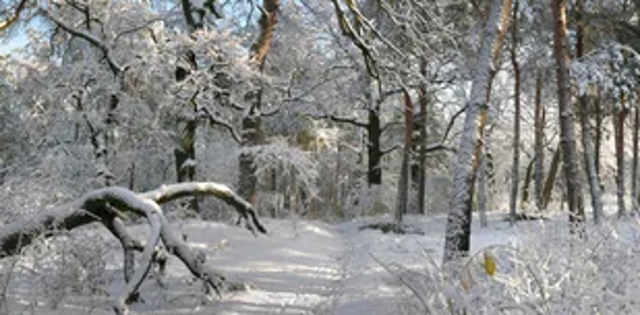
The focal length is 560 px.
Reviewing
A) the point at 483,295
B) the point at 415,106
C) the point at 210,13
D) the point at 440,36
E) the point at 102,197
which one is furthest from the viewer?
the point at 415,106

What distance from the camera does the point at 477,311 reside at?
4.07 meters

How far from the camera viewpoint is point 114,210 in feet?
20.4

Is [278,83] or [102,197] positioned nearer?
[102,197]

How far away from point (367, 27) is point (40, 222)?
367 inches

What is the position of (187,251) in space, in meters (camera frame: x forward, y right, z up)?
(6.63, -1.58, -1.10)

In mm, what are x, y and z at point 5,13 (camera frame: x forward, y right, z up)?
(10686, -6379, 2905)

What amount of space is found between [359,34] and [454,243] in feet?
22.5

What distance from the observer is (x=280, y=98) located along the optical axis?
767 inches

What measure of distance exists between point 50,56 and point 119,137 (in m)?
4.18

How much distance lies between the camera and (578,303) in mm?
3555

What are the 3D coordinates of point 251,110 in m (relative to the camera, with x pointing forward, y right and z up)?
(16.85, -2.10, 1.43)

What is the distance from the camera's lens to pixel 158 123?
17794 millimetres

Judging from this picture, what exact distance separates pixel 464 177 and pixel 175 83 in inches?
305

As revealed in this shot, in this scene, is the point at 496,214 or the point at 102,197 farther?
the point at 496,214

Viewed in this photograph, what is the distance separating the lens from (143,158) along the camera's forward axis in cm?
2186

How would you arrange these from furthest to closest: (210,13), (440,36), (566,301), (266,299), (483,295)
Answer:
1. (210,13)
2. (440,36)
3. (266,299)
4. (483,295)
5. (566,301)

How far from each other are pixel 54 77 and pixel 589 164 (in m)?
13.7

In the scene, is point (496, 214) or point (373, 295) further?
point (496, 214)

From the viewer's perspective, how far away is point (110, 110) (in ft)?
47.7

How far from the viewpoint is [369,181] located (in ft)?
81.6

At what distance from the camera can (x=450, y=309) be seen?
14.3 feet

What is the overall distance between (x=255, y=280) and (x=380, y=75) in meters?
6.53
